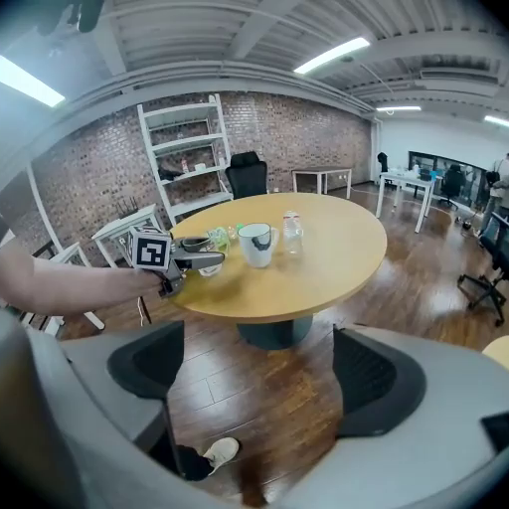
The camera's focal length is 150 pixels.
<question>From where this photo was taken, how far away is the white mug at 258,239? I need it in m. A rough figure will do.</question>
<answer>0.32</answer>
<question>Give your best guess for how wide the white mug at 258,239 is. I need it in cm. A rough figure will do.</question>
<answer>8</answer>
